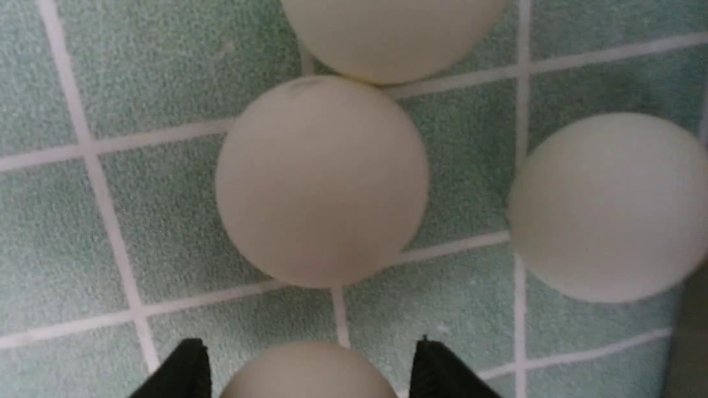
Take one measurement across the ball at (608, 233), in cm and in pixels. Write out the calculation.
Actual size ≈ 3.7 cm
Opposite edges: (608, 114), (608, 302)
Size in the image = 302 − 114 = 188 px
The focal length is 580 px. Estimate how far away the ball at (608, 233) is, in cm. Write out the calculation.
Distance = focal length × actual size ÷ size in the image = 580 × 3.7 ÷ 188 = 11.4 cm
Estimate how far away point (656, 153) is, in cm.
11.0
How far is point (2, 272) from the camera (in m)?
0.128
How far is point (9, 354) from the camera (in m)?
0.135
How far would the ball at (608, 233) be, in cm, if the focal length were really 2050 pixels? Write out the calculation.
Distance = focal length × actual size ÷ size in the image = 2050 × 3.7 ÷ 188 = 40.3 cm
